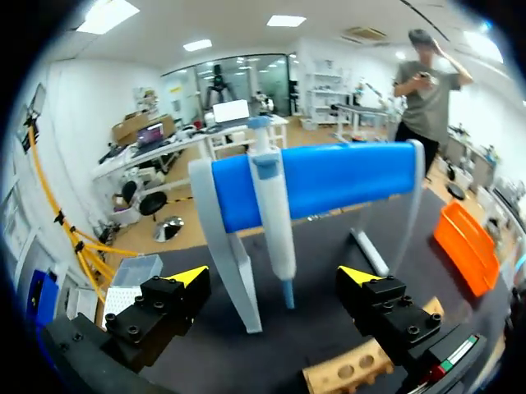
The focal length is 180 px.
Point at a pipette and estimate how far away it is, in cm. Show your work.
Position in the image: (271, 206)
Edges: (260, 214), (288, 210)
Size in pixels = sqrt((288 - 260)**2 + (214 - 210)**2) = 28 px
Actual size ~ 2.2 cm
Distance from the camera = focal length * actual size / size in pixels = 180 * 2.2 / 28 = 14.1 cm
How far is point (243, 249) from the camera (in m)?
0.31
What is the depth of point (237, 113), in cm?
164.3
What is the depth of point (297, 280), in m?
0.33
